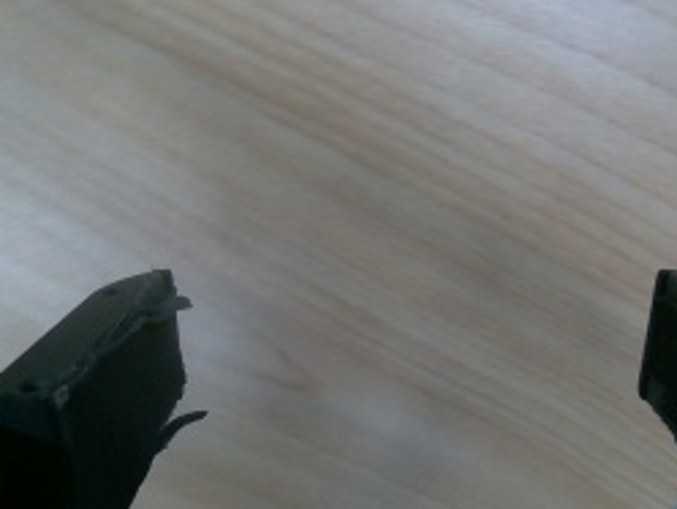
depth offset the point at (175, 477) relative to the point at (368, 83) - 1 in
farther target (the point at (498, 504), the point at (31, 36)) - The point at (498, 504)
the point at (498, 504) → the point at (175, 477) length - 3 in
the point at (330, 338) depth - 5 in
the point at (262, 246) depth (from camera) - 5 in
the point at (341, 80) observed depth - 4 in
